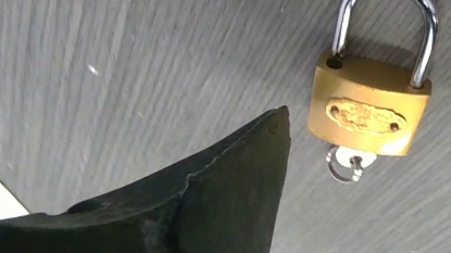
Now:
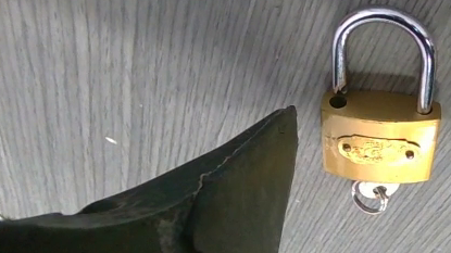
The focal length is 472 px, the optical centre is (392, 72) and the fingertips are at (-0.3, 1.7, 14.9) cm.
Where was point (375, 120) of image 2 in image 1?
[368, 86]
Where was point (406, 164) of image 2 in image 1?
[389, 136]
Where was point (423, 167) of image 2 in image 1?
[403, 142]
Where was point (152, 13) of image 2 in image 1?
out of view
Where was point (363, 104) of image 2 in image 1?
[358, 69]
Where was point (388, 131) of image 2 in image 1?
[378, 99]
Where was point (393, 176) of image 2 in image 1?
[374, 146]
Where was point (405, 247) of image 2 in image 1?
[367, 223]
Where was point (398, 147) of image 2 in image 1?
[384, 117]
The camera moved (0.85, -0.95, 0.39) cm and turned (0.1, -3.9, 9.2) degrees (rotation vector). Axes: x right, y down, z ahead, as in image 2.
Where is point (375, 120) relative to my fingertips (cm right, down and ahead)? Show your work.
In image 1: (368, 86)
Lens distortion: small
Corrected for the turn = (368, 86) rotated by (-0.1, 3.9, -9.2) degrees = (403, 88)
Parallax in y = 88 - 120 = -32 px
Pixels from centre = 88 - 72 = 16 px
Depth = (focal length · move down - pixels from centre · move ahead) / parallax = (472 · (-0.95) - 16 · 0.39) / (-32) = (-448.4 - 6.24) / (-32) = -454.64 / (-32) = 14.2 cm
Right of the camera = (x - centre x) · depth / focal length = (375 - 392) · 14.2 / 472 = -0.5 cm
Down from the camera = (y - centre y) · depth / focal length = (120 - 72) · 14.2 / 472 = 1.4 cm
From the fingertips = (right, down, depth) - fingertips = (-0.5, 1.4, 14.2) - (-0.3, 1.7, 14.9) = (-0.2, -0.3, -0.7) cm
Between the fingers? yes
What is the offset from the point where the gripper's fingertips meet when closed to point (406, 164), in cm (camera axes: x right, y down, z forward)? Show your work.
In image 1: (389, 136)
Lens distortion: small
Corrected for the turn = (389, 136) rotated by (-0.1, 3.9, -9.2) degrees = (431, 134)
Parallax in y = 134 - 164 = -30 px
Pixels from centre = 134 - 72 = 62 px
Depth = (focal length · move down - pixels from centre · move ahead) / parallax = (472 · (-0.95) - 62 · 0.39) / (-30) = (-448.4 - 24.18) / (-30) = -472.58 / (-30) = 15.8 cm
Right of the camera = (x - centre x) · depth / focal length = (406 - 392) · 15.8 / 472 = 0.5 cm
Down from the camera = (y - centre y) · depth / focal length = (164 - 72) · 15.8 / 472 = 3.1 cm
From the fingertips = (right, down, depth) - fingertips = (0.5, 3.1, 15.8) - (-0.3, 1.7, 14.9) = (0.8, 1.4, 0.9) cm
Between the fingers? maybe
